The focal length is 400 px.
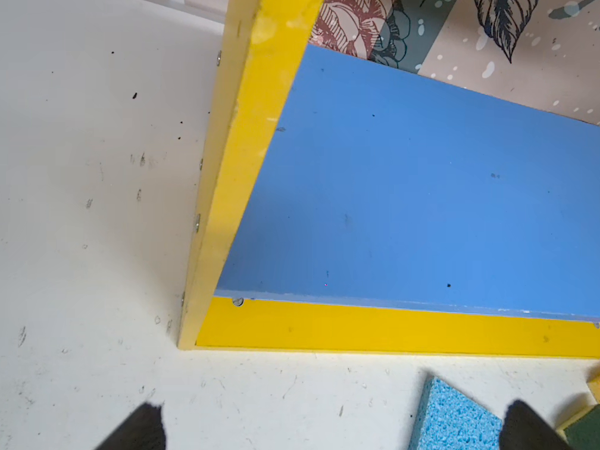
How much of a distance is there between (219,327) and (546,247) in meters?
0.269

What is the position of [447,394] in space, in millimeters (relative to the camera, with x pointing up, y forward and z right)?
(-143, 370, 136)

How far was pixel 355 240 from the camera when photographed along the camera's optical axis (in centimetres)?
25.7

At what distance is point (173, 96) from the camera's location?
0.439m

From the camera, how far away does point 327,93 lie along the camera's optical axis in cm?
30.5

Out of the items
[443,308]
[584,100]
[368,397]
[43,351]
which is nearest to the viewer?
[443,308]

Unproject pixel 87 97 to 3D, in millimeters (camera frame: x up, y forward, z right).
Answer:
(120, 409, -210)

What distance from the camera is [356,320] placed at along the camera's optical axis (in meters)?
0.380

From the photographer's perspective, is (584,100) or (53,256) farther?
(584,100)

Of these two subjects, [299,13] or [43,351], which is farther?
[43,351]

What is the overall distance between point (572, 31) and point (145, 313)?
2.209 ft

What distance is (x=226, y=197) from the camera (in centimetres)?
14.1

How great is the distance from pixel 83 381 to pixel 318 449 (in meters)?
0.184

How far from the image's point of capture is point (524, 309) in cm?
27.4

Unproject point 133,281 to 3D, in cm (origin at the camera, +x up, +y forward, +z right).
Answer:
(-4.2, 35.1, -13.7)

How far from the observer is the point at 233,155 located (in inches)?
4.74

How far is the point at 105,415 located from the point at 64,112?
0.257 meters

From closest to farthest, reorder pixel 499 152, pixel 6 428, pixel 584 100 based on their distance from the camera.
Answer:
1. pixel 6 428
2. pixel 499 152
3. pixel 584 100

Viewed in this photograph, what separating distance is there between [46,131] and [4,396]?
8.26 inches

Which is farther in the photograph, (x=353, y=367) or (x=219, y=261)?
(x=353, y=367)

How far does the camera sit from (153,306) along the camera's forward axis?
0.347 meters

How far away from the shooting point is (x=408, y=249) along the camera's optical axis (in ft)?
0.874

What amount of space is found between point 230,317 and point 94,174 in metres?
0.175
